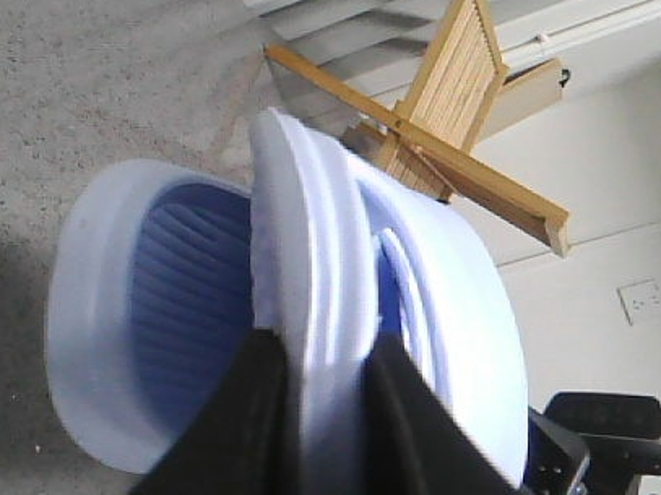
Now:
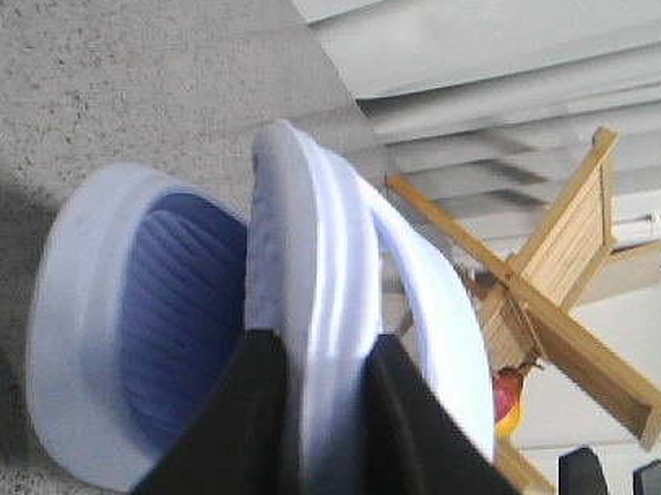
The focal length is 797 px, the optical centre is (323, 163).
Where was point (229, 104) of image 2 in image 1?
[45, 7]
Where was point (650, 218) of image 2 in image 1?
[538, 39]
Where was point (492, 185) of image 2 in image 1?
[380, 36]
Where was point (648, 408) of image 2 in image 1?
[543, 219]
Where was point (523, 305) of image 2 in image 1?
[417, 149]
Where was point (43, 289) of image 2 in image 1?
moved
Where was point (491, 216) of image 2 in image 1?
[383, 68]
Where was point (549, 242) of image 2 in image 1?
[435, 83]
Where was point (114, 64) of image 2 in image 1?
out of view
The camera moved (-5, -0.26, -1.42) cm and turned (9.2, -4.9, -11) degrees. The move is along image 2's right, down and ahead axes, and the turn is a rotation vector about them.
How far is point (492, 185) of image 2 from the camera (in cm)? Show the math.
Match in image 1: (380, 36)
Lens distortion: small
Corrected for the turn = (380, 36) rotated by (-9.2, 4.9, 11) degrees = (459, 183)
Disparity in x = 459 - 492 = -33 px
Pixels from centre = 459 - 323 = 136 px
Depth = (focal length · move right - pixels from centre · move ahead) / disparity = (797 · (-5) - 136 · (-1.42)) / (-33) = (-3985 - (-193.12)) / (-33) = -3791.88 / (-33) = 114.9 cm
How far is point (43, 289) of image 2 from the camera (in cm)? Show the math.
Match in image 1: it moved, so can't triangulate
Depth by eye ≈ 17.6 cm
